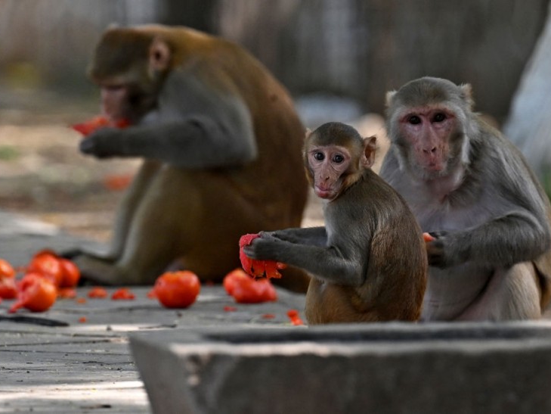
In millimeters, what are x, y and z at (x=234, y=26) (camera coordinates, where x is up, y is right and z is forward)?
(2973, -674, 41059)

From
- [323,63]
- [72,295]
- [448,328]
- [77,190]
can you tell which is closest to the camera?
[448,328]

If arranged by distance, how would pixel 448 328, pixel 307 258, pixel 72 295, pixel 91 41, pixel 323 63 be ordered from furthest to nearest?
pixel 91 41, pixel 323 63, pixel 72 295, pixel 307 258, pixel 448 328

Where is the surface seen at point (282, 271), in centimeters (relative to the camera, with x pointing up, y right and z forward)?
(-41, 4, 1579)

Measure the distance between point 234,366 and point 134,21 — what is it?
43980 mm

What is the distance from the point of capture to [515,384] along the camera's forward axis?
6.25m

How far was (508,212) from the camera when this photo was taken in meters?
10.6

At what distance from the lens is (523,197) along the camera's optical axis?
422 inches

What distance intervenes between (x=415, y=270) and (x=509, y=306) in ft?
3.66

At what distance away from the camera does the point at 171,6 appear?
38.1 m

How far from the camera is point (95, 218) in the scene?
25.1 metres

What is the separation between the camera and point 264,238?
9523 millimetres

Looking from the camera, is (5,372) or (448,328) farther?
(5,372)

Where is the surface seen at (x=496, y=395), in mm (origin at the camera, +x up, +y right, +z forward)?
(-474, 558, 6261)

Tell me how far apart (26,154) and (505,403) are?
2887 cm

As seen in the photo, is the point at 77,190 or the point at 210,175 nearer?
the point at 210,175

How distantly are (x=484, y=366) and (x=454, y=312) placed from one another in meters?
5.04

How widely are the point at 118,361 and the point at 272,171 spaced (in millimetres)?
5695

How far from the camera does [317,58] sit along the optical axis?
139ft

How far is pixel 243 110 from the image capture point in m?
15.9

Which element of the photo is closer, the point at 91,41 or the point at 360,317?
the point at 360,317

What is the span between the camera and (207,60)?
16.2 meters

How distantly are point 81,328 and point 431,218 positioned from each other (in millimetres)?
2325
